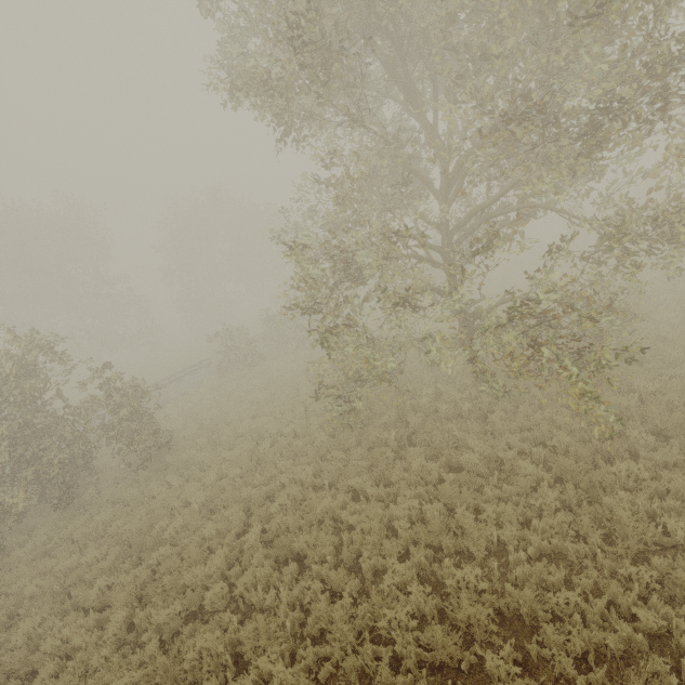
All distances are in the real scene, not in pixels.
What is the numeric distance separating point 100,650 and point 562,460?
407 inches

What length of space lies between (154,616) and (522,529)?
7.59m

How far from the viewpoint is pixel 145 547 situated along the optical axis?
947 cm

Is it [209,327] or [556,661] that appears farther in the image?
[209,327]

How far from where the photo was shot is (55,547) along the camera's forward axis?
1100 cm

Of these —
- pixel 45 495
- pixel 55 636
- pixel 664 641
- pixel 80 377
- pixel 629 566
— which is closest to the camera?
pixel 664 641

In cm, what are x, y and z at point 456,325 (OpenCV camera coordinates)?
(604, -90, 1838)

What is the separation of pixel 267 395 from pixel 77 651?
10378 mm

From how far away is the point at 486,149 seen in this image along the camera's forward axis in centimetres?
671

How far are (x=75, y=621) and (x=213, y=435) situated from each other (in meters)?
7.11

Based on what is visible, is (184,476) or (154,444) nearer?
(184,476)

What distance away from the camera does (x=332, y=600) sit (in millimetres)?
6816

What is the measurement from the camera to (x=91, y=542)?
10197 mm

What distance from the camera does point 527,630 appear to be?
17.8 feet

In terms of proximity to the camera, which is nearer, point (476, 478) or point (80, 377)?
point (476, 478)

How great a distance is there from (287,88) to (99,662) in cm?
1226

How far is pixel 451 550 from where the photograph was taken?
6.97 meters

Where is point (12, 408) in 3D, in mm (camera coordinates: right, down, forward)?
(-11256, 2262, 11835)

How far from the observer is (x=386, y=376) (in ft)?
32.0

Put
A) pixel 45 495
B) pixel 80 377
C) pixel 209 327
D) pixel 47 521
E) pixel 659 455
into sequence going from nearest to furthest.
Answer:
pixel 659 455, pixel 47 521, pixel 45 495, pixel 80 377, pixel 209 327

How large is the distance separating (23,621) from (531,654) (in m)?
11.2

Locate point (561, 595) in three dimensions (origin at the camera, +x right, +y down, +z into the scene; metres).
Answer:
(3.39, 3.93, 5.37)
